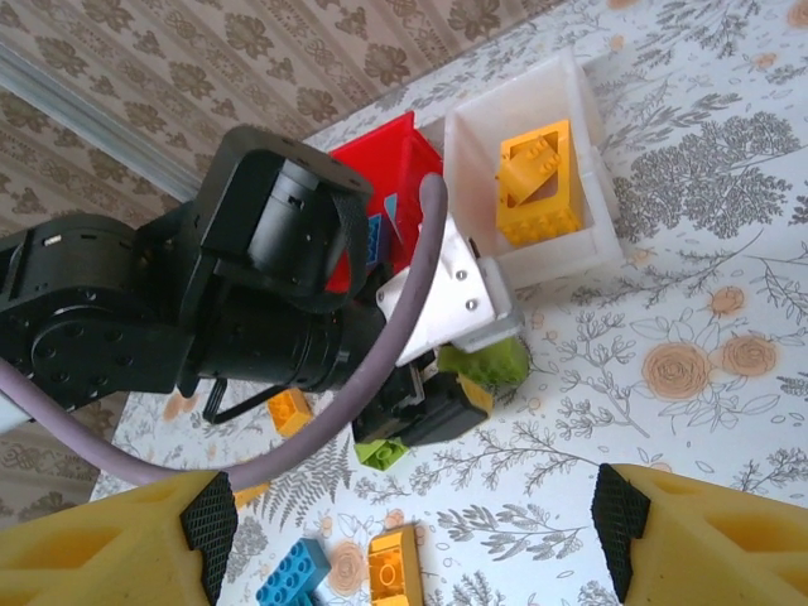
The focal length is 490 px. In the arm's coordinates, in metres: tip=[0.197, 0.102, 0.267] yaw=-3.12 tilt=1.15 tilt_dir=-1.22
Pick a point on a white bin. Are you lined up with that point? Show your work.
White bin: at (563, 259)
Spot straight below the gripper: (688, 580)
Offset right in the picture ~ -0.015 m
Offset up in the picture ~ 0.206 m
Picture right, in the arm's axes = (cos(yaw), sin(yaw)) = (cos(-3.12), sin(-3.12)) = (-1.000, -0.022)
Picture up, in the arm's axes = (-sin(yaw), cos(yaw)) = (0.022, -1.000)
Move = offset right * picture right + offset up * picture up = -0.015 * (-1.000, -0.022) + 0.206 * (0.022, -1.000) = (0.020, -0.206) m
New position = tip + move = (0.197, 0.102) + (0.020, -0.206) = (0.217, -0.104) m
Distance to move = sqrt(0.020**2 + (-0.206)**2) = 0.207 m
Lined up (within 0.02 m)? 0.207 >= 0.02, so no
